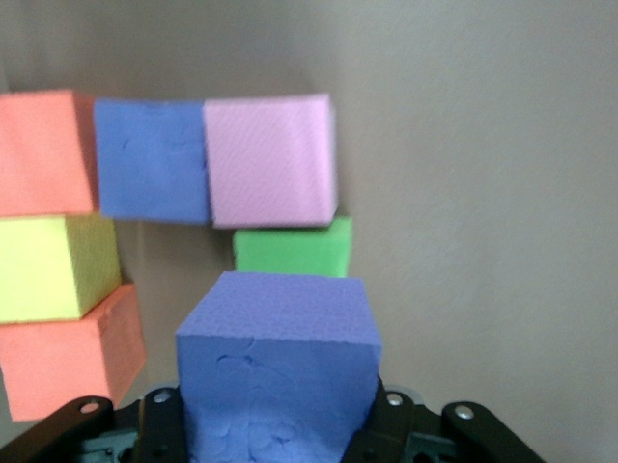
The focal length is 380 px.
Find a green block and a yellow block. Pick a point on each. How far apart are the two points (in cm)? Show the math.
Green block: at (294, 251), depth ≈ 18.8 cm
Yellow block: at (54, 265), depth ≈ 20.2 cm
Offset across the image ≈ 13.2 cm
Depth offset = 20.2 - 18.8 = 1.4 cm
Straight-line distance = sqrt(offset across the image^2 + depth offset^2) = sqrt(13.2^2 + 1.4^2) = 13.3 cm
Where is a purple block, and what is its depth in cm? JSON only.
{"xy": [279, 372], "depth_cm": 10.6}
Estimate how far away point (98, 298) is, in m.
0.231
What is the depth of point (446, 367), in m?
0.262
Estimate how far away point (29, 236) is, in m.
0.199
